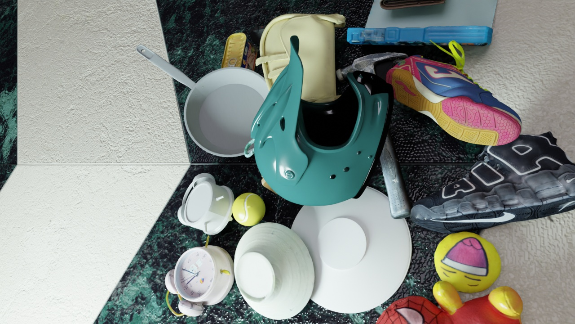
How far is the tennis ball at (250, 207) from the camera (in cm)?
81.4
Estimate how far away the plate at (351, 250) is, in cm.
72.9
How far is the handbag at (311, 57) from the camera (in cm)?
82.8
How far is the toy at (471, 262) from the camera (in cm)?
63.3
